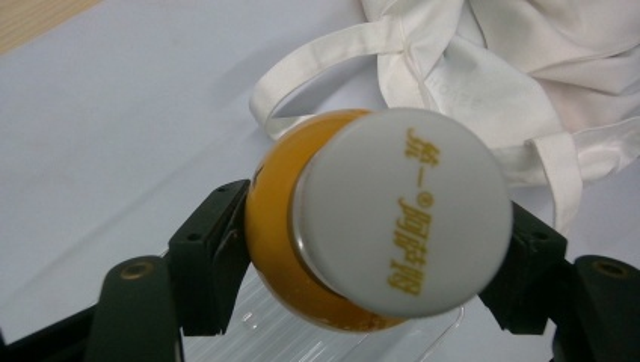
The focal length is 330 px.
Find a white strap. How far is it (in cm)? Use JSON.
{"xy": [372, 38], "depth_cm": 26.1}
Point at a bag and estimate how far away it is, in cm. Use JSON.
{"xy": [523, 67], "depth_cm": 28.0}
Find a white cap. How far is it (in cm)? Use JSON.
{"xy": [390, 255], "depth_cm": 5.5}
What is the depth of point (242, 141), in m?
0.293
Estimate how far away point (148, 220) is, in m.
0.277
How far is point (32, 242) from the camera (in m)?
0.264
